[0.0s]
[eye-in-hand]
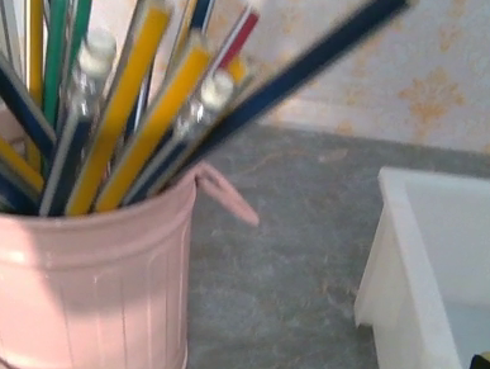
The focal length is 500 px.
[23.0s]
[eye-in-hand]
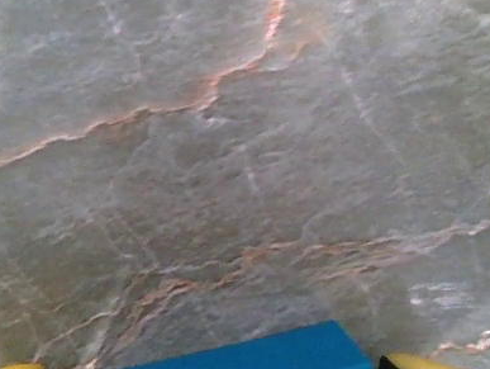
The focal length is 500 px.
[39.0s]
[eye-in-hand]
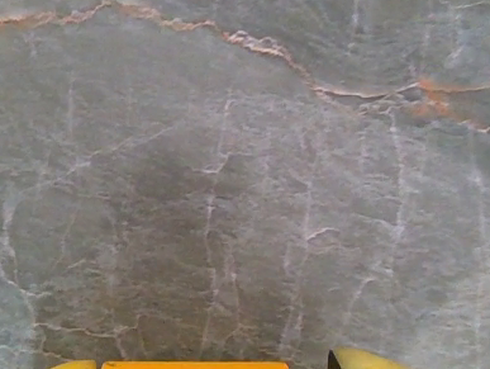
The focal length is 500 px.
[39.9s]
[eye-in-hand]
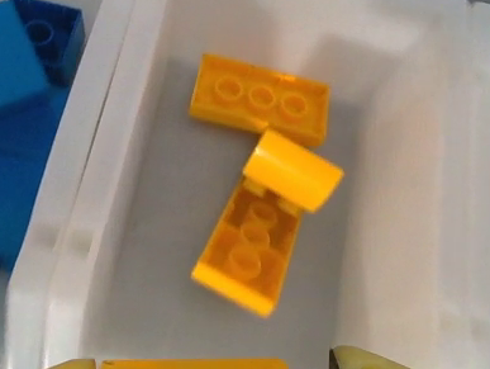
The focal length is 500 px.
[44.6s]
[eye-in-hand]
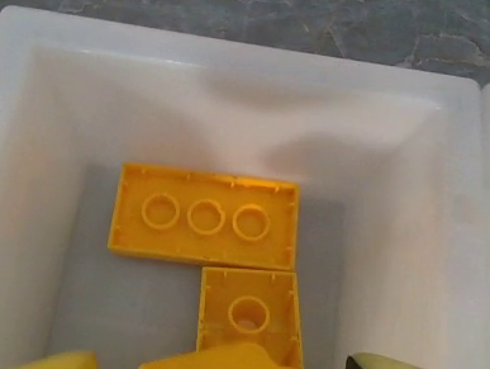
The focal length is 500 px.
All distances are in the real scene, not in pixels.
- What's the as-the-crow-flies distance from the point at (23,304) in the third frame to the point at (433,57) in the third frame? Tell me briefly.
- Roughly 108 millimetres in a straight line.
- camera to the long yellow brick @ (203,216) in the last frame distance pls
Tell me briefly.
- 173 millimetres, roughly.
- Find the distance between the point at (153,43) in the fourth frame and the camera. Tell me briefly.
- Its depth is about 163 millimetres.
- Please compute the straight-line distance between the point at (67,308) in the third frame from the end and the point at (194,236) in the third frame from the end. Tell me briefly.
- It comes to 32 millimetres.
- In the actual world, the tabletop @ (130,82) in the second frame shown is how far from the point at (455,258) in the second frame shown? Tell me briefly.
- It's about 69 millimetres.
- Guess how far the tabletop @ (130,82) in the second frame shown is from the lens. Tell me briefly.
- I'd say 86 millimetres.
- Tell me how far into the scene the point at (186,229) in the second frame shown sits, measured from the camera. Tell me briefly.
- About 90 millimetres from the camera.
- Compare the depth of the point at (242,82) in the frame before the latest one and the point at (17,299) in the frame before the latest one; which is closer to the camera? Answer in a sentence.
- That would be the point at (17,299) in the frame before the latest one.
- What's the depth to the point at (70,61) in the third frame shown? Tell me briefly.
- About 107 millimetres from the camera.
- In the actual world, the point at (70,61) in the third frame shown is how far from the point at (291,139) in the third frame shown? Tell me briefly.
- I'd say 52 millimetres.
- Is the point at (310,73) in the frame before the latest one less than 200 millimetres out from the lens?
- No
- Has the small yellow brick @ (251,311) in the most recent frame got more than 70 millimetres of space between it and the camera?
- Yes
